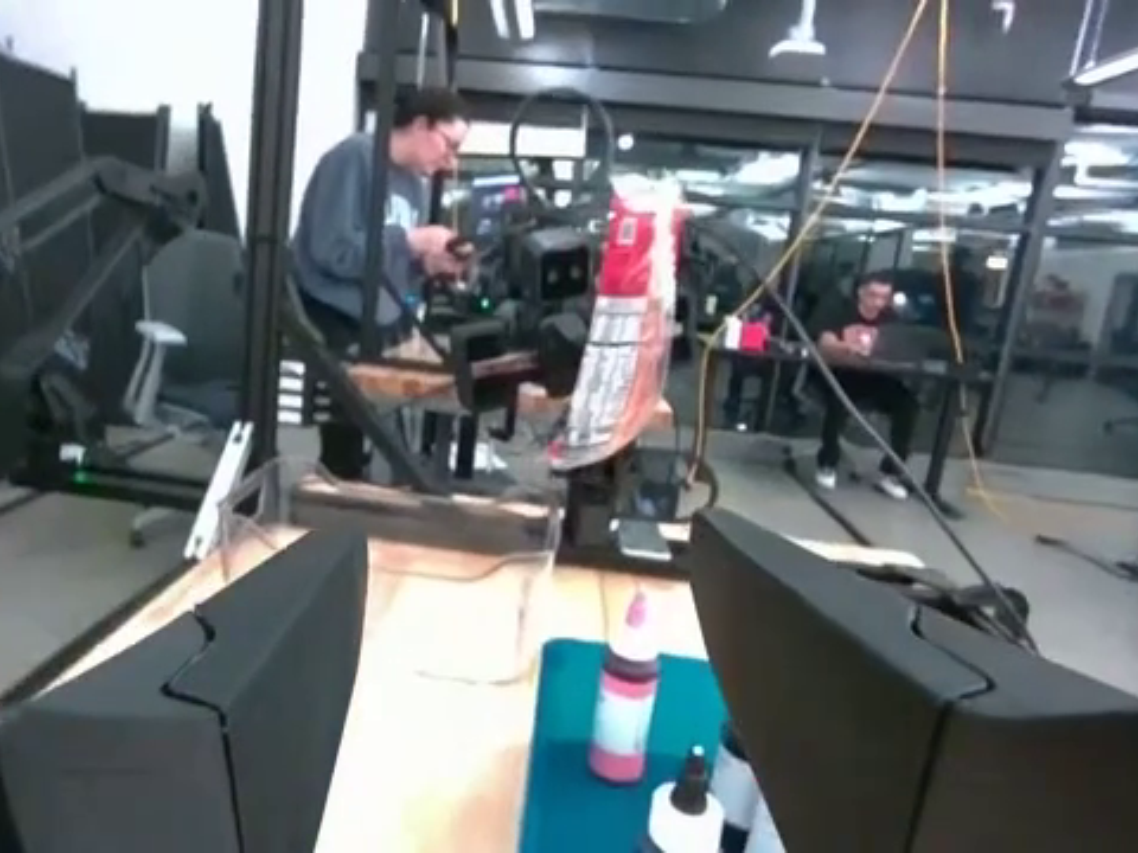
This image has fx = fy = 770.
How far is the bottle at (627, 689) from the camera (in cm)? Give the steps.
True size ≈ 11.4 cm
Endpoints: (613, 780), (643, 590)
Size in pixels = sqrt((643 - 613)^2 + (780 - 590)^2) = 192 px
Depth = focal length * true size / size in pixels = 770 * 11.4 / 192 = 45.7 cm
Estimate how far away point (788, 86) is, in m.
4.243
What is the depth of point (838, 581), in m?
0.081
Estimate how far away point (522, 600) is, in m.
0.696
